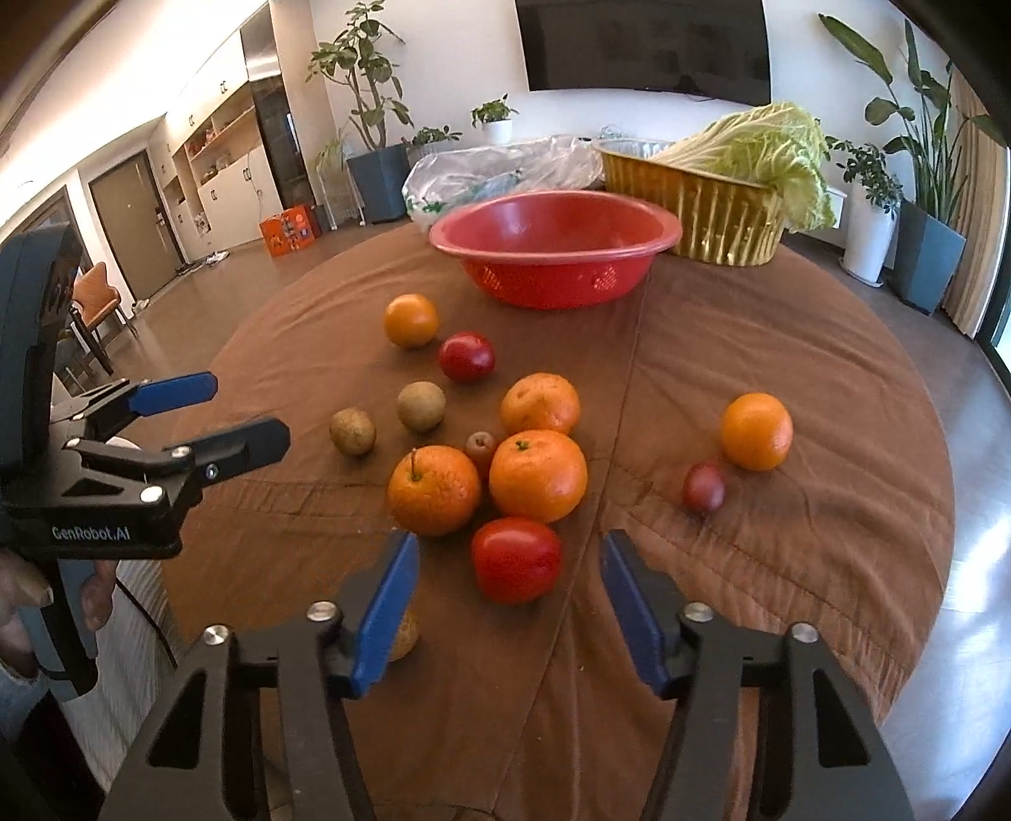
Question: If the image were rotated 180 degrees, which side of the small orange at <756, 434> would the red tomato at <517, 554> be on, right or left? Answer in JSON.
Answer: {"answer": "right"}

Question: Scanning the image column by column from left to right, which do you reach first, the small orange at <756, 434> or the red tomato at <517, 554>? Answer in JSON.
Answer: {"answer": "the red tomato"}

Question: After flipping this image so top swaps with bottom, is the gold basket at <732, 220> on the left or right? Answer in JSON.
Answer: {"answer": "right"}

